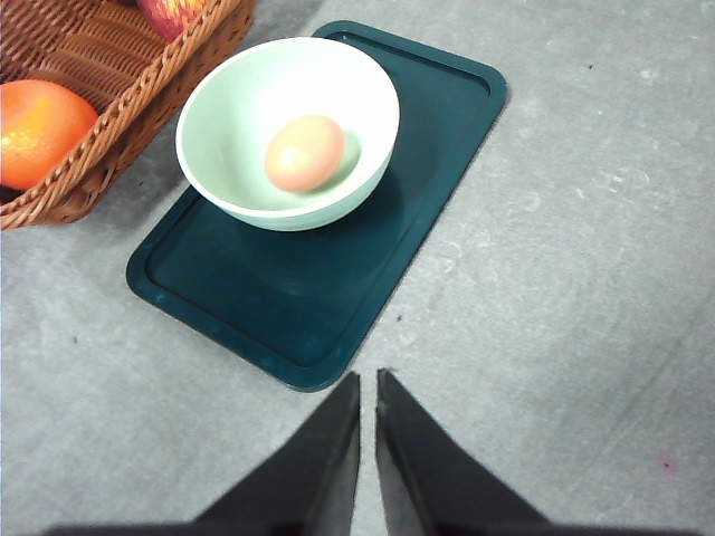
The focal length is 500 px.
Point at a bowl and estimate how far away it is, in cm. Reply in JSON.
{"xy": [229, 134], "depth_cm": 32.9}
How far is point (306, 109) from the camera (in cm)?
34.5
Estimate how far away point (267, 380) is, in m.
0.30
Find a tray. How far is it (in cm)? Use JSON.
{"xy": [336, 280], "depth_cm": 31.9}
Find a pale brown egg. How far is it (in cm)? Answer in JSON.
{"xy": [304, 152], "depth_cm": 31.6}
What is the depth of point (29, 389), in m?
0.31
